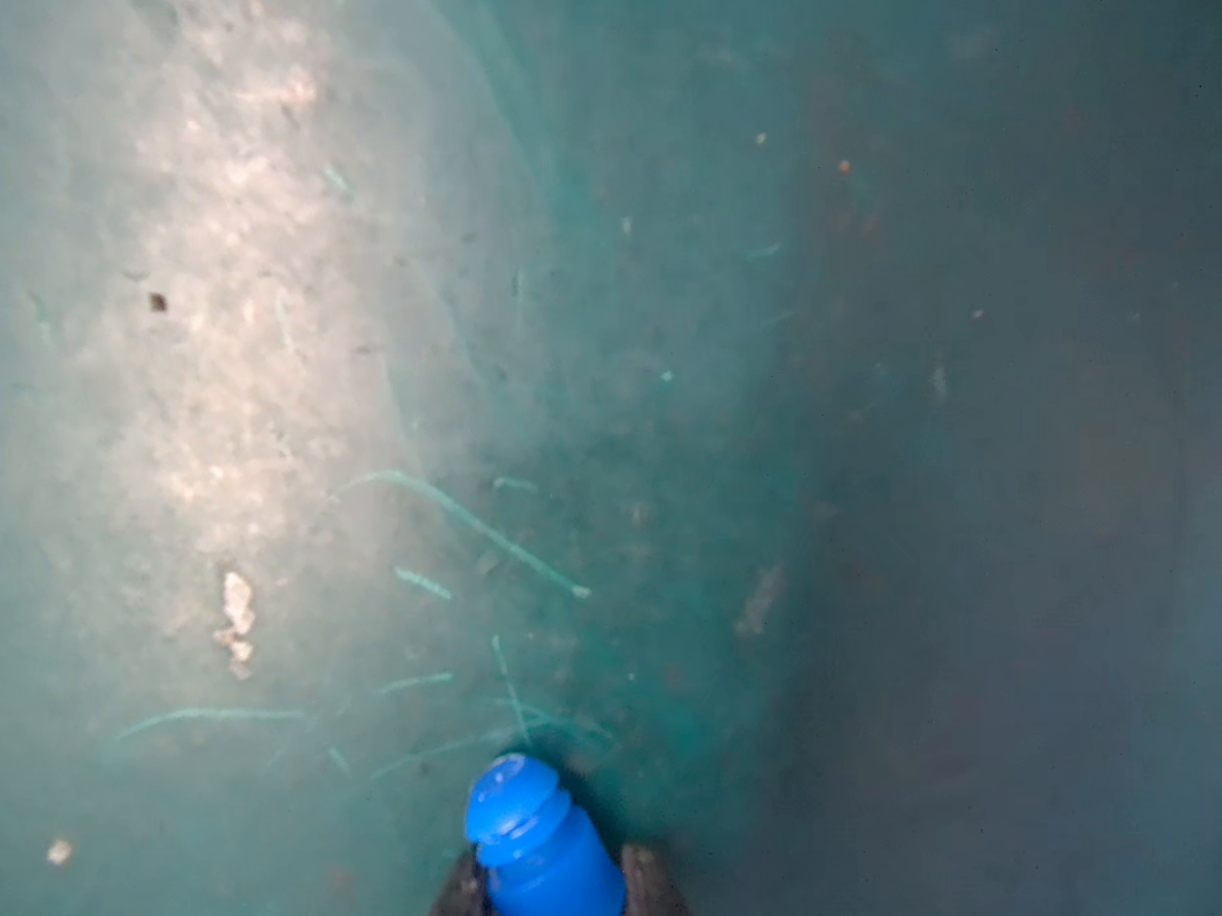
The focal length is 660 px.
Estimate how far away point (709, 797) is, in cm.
9.6
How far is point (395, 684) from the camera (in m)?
0.093
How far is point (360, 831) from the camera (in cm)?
9.6
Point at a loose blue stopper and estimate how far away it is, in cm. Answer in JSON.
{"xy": [546, 887], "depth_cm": 8.5}
